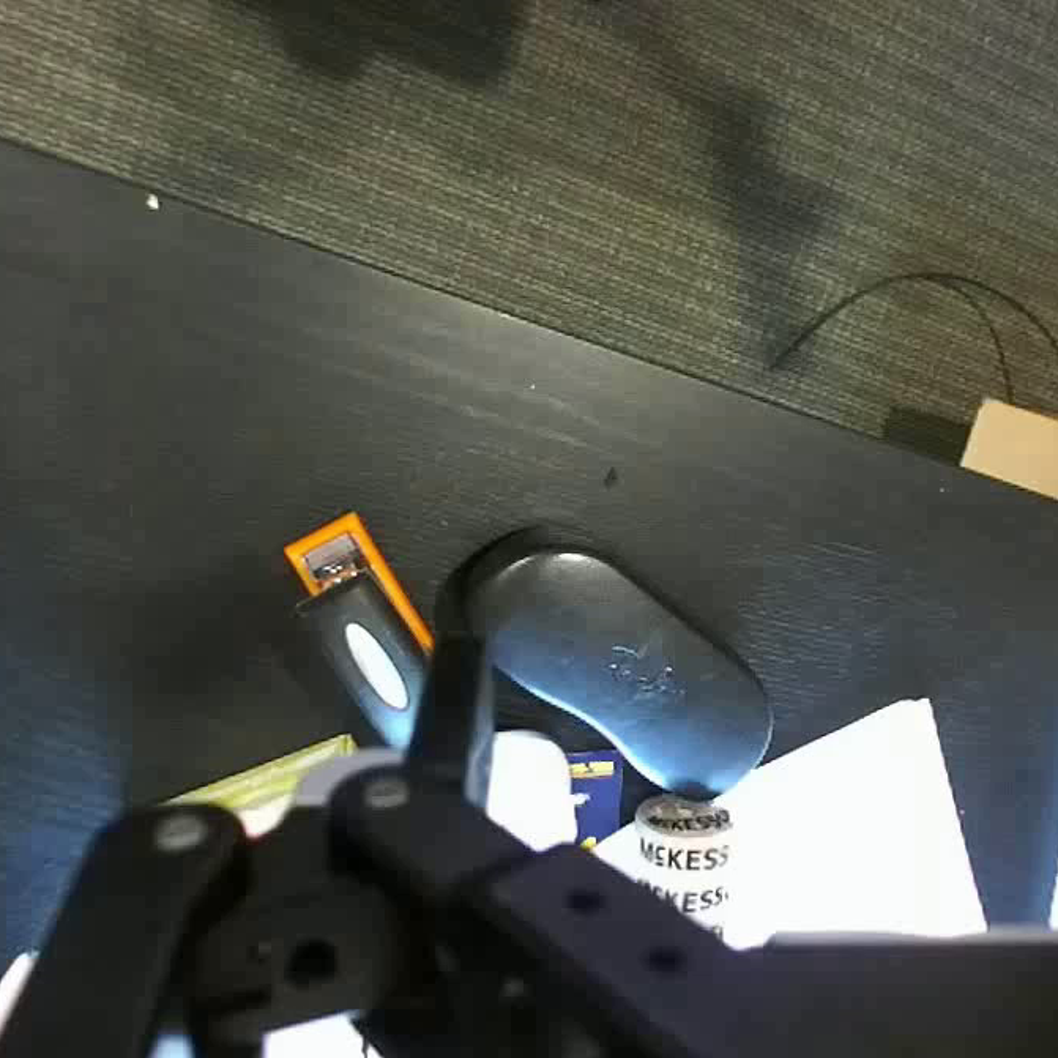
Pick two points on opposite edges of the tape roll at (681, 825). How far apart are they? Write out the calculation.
Actual span ≈ 4.5 cm
Edges: (641, 862), (732, 865)
Span in pixels = √((732 - 641)² + (865 - 862)²) = 91 px
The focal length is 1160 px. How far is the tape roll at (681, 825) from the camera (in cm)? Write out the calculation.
Depth = focal length · actual span / span in pixels = 1160 · 4.5 / 91 = 57.4 cm
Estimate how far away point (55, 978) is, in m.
0.090
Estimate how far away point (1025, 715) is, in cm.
63.9
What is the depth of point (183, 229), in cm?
47.4
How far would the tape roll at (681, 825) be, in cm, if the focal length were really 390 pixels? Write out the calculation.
Depth = focal length · actual span / span in pixels = 390 · 4.5 / 91 = 19.3 cm
